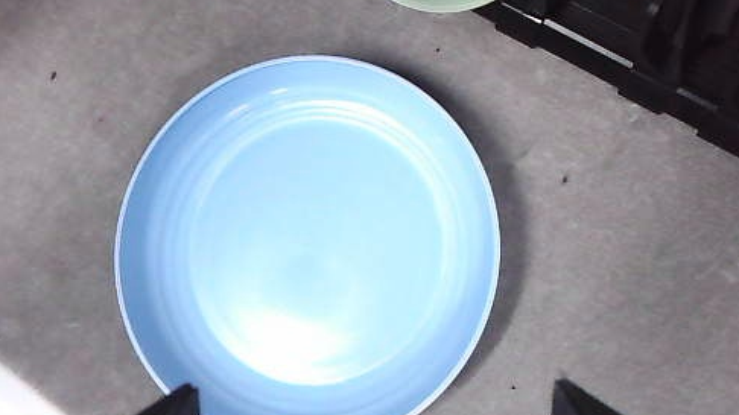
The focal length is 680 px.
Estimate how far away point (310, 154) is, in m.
0.368
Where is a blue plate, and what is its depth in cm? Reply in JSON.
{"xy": [307, 250], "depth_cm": 36.4}
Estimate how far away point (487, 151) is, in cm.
35.7
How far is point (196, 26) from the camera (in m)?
0.397
